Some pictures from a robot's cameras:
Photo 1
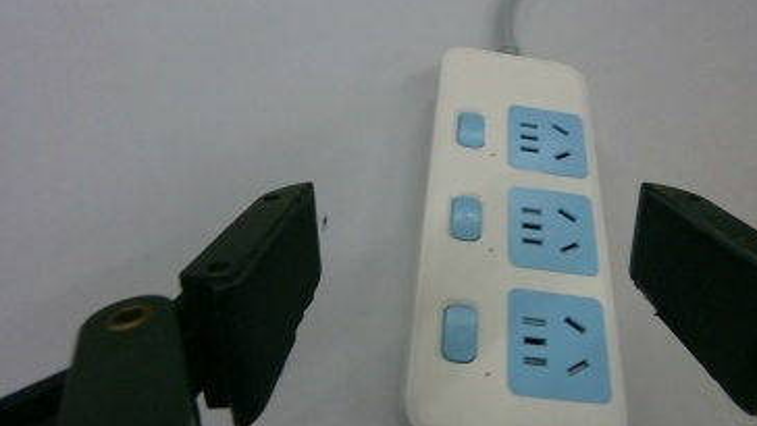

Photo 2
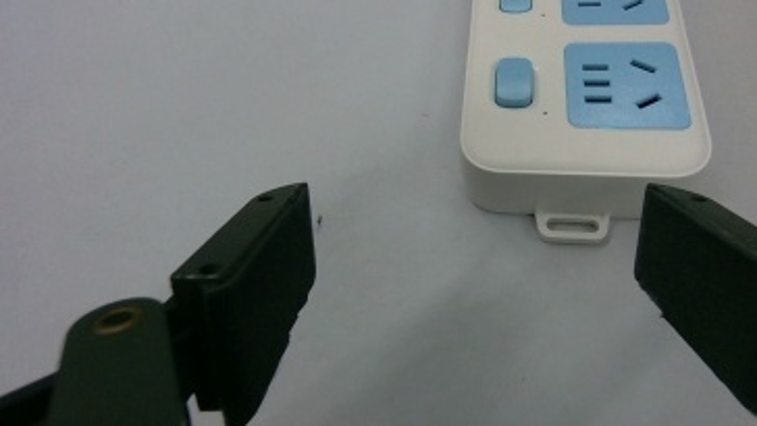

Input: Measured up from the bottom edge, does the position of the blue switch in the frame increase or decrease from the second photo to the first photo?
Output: decrease
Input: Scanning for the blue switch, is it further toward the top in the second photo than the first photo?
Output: yes
